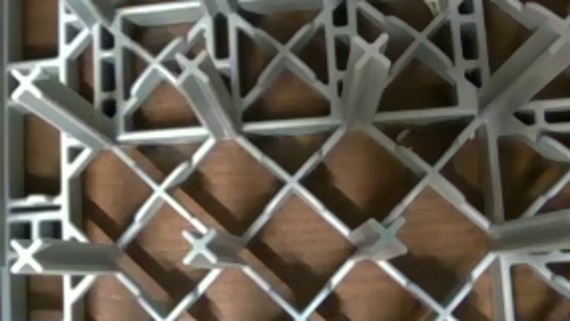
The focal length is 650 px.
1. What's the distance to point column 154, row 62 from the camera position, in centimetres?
That's 27 centimetres.
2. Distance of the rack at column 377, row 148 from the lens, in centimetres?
About 28 centimetres from the camera.
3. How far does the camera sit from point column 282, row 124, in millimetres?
I'd estimate 268 millimetres.
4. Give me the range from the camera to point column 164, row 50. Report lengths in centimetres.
The camera is 27 centimetres from point column 164, row 50.
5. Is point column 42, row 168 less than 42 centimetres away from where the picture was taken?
yes
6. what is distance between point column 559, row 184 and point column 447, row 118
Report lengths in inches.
Close to 2 inches.
